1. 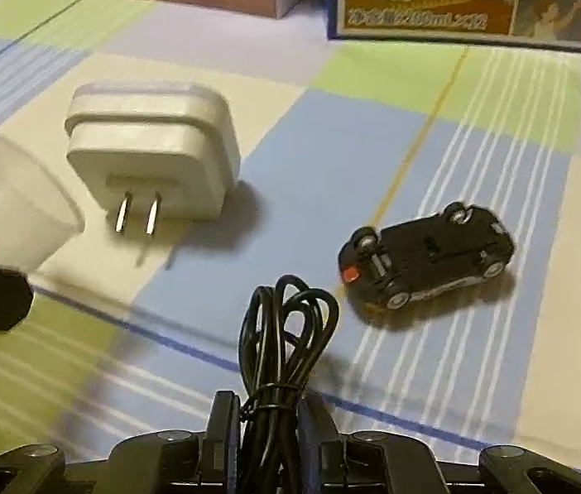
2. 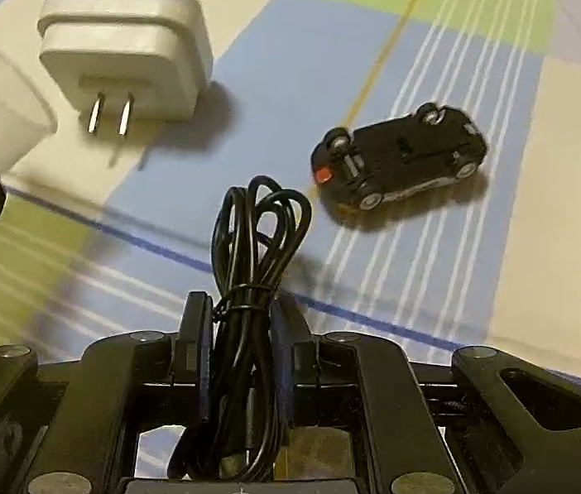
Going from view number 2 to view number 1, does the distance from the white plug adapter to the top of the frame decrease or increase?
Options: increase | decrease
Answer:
increase
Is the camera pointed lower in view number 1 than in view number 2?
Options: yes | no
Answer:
no
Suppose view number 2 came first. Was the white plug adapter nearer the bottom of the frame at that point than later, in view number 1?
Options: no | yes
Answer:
no
